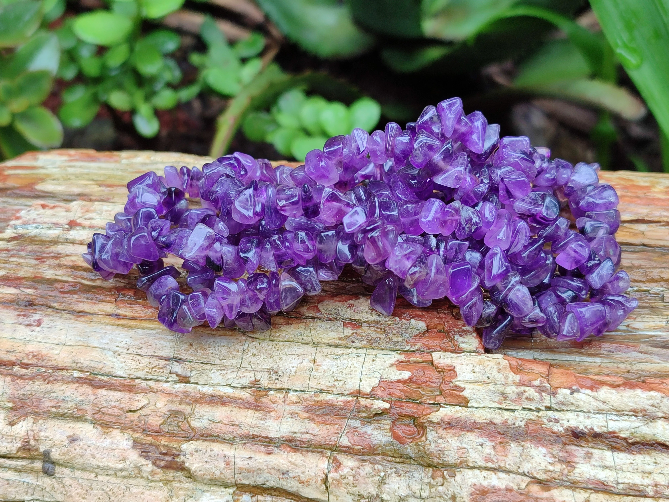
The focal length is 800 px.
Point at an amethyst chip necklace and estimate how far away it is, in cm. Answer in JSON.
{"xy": [380, 230], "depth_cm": 19.8}
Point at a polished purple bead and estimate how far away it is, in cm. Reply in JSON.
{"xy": [431, 279], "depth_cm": 19.8}
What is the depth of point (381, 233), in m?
0.198
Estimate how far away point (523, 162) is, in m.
0.211
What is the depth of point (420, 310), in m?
0.209
